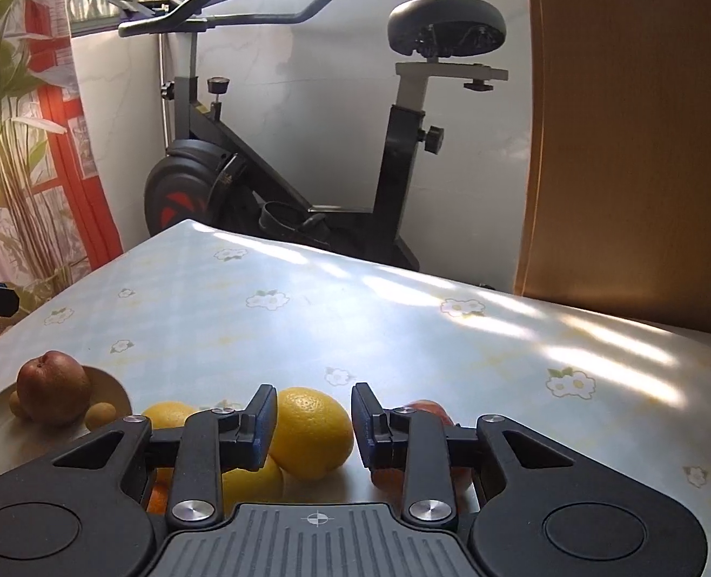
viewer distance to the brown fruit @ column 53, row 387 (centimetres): 24.4
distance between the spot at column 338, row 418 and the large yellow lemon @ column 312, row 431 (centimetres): 1.8
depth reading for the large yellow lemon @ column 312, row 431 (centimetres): 22.0
